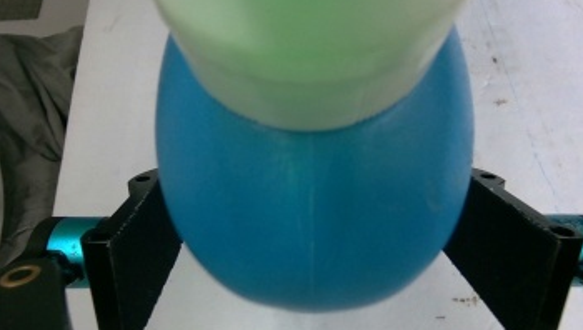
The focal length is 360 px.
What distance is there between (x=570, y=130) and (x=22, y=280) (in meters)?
0.278

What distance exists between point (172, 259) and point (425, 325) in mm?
153

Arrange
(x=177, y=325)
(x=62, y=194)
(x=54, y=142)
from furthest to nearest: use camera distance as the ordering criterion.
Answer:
(x=54, y=142), (x=62, y=194), (x=177, y=325)

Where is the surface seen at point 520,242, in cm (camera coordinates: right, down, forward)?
(4.6, 1.6, 7.6)

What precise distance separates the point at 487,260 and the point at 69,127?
25.9 cm

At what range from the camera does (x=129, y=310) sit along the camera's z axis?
71 mm

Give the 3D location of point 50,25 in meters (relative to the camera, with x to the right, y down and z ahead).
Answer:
(-0.791, -0.457, 1.136)

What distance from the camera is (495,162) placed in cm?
22.4

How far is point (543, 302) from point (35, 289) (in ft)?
0.295

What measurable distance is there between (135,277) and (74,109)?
8.73 inches

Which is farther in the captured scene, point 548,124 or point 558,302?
point 548,124

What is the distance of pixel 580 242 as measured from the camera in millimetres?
67

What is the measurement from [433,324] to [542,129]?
137 millimetres

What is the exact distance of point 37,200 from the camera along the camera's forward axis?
0.279 meters

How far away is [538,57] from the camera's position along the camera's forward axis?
249 mm

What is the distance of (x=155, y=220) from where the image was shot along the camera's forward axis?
85 millimetres

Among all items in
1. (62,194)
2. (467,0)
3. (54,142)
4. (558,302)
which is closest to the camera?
(558,302)

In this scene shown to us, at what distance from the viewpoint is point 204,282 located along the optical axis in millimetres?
203

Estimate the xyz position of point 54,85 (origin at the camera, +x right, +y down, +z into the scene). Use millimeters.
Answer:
(-209, -70, 304)

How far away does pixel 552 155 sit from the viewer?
0.224m

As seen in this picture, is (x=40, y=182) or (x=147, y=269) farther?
(x=40, y=182)

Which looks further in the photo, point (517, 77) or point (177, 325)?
point (517, 77)

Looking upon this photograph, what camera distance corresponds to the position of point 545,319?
72 millimetres
